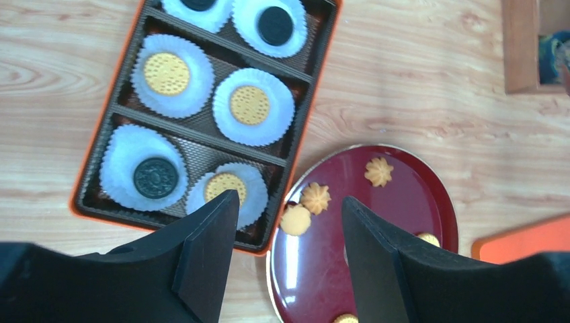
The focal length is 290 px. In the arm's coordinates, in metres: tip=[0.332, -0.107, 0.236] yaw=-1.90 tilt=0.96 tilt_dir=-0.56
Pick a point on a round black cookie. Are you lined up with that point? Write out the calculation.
Round black cookie: pixel (155, 176)
Spot straight below the gripper: (235, 187)
Offset right in the picture: about -0.090 m
Offset up in the picture: about 0.012 m
Picture right, in the arm's axes = (cos(yaw), sin(yaw)) = (cos(-1.90), sin(-1.90)) = (-0.323, -0.946)
Picture up, in the arm's axes = (-sin(yaw), cos(yaw)) = (0.946, -0.323)
Move = offset right * picture right + offset up * picture up = -0.090 * (-0.323, -0.946) + 0.012 * (0.946, -0.323) = (0.040, 0.081) m
New position = tip + move = (0.332, -0.107) + (0.040, 0.081) = (0.372, -0.026) m
Distance to move = sqrt(0.040^2 + 0.081^2) = 0.090 m
Lined up (within 0.02 m)? 0.090 >= 0.02, so no
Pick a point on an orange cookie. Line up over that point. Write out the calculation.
Orange cookie: pixel (378, 169)
Spot straight below the gripper: (235, 187)
Offset right in the picture: about 0.200 m
Offset up in the picture: about 0.028 m
Picture right, in the arm's axes = (cos(yaw), sin(yaw)) = (cos(-1.90), sin(-1.90)) = (-0.323, -0.946)
Picture up, in the arm's axes = (-sin(yaw), cos(yaw)) = (0.946, -0.323)
Move = offset right * picture right + offset up * picture up = 0.200 * (-0.323, -0.946) + 0.028 * (0.946, -0.323) = (-0.038, -0.198) m
New position = tip + move = (0.332, -0.107) + (-0.038, -0.198) = (0.294, -0.305) m
Distance to move = sqrt((-0.038)^2 + (-0.198)^2) = 0.202 m
Lined up already (within 0.02 m)? 0.202 >= 0.02, so no
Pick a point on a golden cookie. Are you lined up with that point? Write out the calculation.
Golden cookie: pixel (167, 70)
Spot straight below the gripper: (235, 187)
Offset right in the picture: about -0.082 m
Offset up in the picture: about 0.128 m
Picture right, in the arm's axes = (cos(yaw), sin(yaw)) = (cos(-1.90), sin(-1.90)) = (-0.323, -0.946)
Picture up, in the arm's axes = (-sin(yaw), cos(yaw)) = (0.946, -0.323)
Move = offset right * picture right + offset up * picture up = -0.082 * (-0.323, -0.946) + 0.128 * (0.946, -0.323) = (0.148, 0.036) m
New position = tip + move = (0.332, -0.107) + (0.148, 0.036) = (0.480, -0.071) m
Distance to move = sqrt(0.148^2 + 0.036^2) = 0.152 m
Lined up (within 0.02 m)? 0.152 >= 0.02, so no
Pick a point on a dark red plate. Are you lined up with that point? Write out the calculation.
Dark red plate: pixel (311, 295)
Spot straight below the gripper: (235, 187)
Offset right in the picture: about 0.106 m
Offset up in the picture: about -0.143 m
Picture right, in the arm's axes = (cos(yaw), sin(yaw)) = (cos(-1.90), sin(-1.90)) = (-0.323, -0.946)
Picture up, in the arm's axes = (-sin(yaw), cos(yaw)) = (0.946, -0.323)
Move = offset right * picture right + offset up * picture up = 0.106 * (-0.323, -0.946) + (-0.143) * (0.946, -0.323) = (-0.170, -0.054) m
New position = tip + move = (0.332, -0.107) + (-0.170, -0.054) = (0.162, -0.161) m
Distance to move = sqrt((-0.170)^2 + (-0.054)^2) = 0.178 m
Lined up (within 0.02 m)? 0.178 >= 0.02, so no
